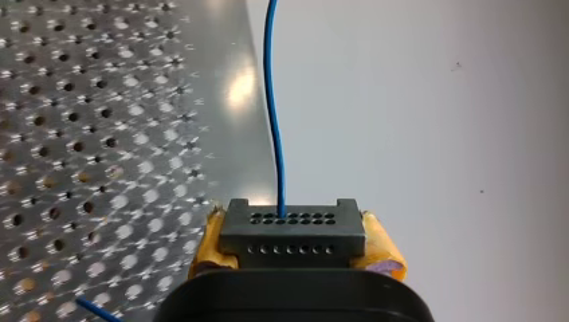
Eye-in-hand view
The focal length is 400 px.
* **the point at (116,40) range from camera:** 0.276 metres
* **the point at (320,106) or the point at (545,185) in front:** The point at (320,106)
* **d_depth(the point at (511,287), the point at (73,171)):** 0.157 metres
